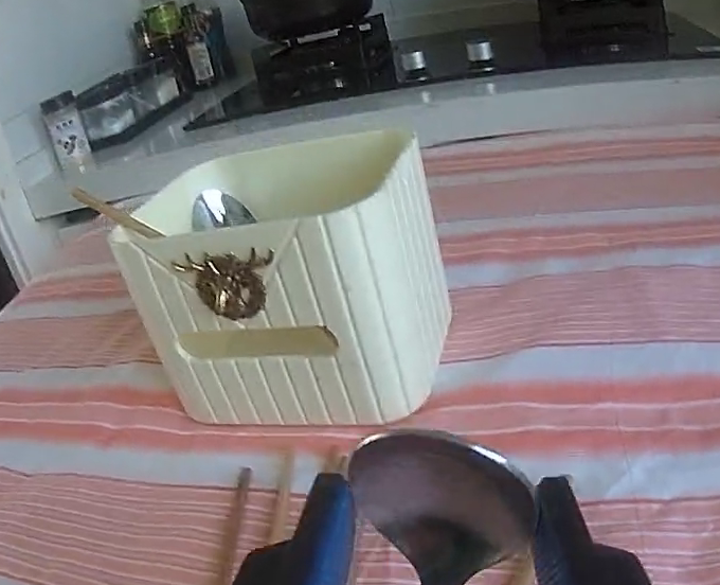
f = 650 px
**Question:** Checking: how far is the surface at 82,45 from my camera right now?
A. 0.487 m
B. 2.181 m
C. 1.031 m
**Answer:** C.

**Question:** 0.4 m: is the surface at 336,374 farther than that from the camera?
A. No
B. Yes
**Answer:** A.

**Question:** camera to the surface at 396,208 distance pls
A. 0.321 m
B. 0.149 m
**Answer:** A.

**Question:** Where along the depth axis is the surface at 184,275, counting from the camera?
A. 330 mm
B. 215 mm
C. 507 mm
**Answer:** A.

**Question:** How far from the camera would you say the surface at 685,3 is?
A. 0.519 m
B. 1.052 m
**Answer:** B.

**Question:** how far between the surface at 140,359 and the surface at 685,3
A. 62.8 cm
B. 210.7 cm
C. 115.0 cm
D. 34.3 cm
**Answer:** C.

